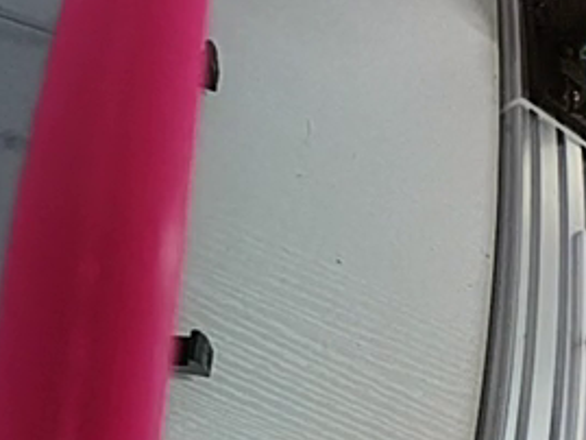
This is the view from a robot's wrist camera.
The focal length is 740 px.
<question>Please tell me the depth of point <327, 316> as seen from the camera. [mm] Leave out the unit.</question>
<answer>380</answer>
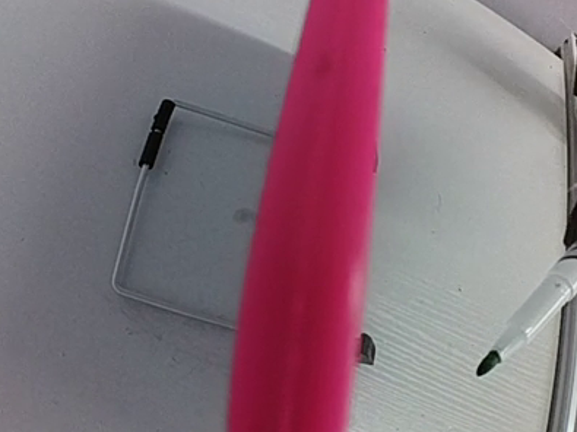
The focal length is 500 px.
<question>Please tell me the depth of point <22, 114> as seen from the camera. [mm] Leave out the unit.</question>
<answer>328</answer>
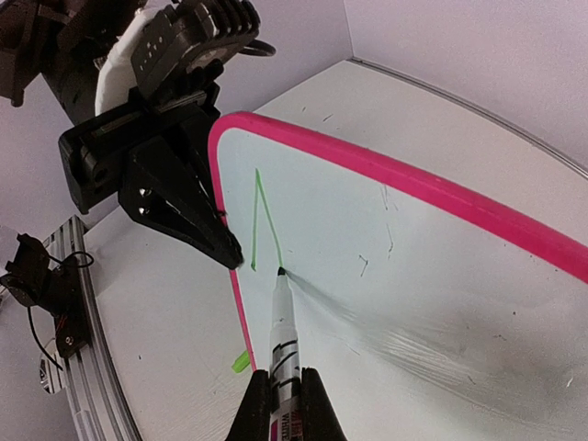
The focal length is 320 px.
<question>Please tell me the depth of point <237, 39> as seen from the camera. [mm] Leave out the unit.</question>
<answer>101</answer>
